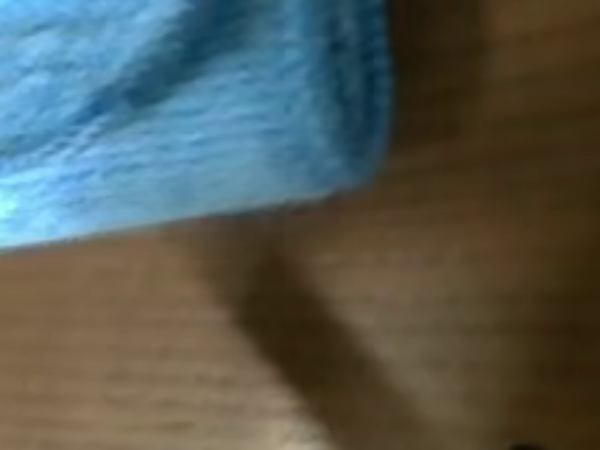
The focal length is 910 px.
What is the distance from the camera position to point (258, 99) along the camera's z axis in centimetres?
9.8

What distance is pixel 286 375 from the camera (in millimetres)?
124

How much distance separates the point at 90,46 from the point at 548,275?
0.060 meters

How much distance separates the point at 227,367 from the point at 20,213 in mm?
36

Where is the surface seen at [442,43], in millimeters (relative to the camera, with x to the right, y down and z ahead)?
(18, -23, 117)

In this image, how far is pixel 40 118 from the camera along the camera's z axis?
0.360 ft

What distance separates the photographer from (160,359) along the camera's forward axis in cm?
13.1

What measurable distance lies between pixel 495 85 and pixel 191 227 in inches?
1.81

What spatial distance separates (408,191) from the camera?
0.118 m

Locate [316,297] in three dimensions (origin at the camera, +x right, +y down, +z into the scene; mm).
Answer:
(2, 9, 122)

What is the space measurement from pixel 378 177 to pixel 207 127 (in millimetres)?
28

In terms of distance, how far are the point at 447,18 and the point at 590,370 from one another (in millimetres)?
46

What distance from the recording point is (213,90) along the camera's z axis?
3.90 inches

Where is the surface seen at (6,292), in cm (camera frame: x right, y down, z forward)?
(-4.8, 1.1, 14.3)

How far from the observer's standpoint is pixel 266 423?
12.4cm

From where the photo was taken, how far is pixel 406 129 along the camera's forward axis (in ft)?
0.388

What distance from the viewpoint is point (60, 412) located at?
13.8 centimetres

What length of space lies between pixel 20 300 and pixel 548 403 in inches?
3.16
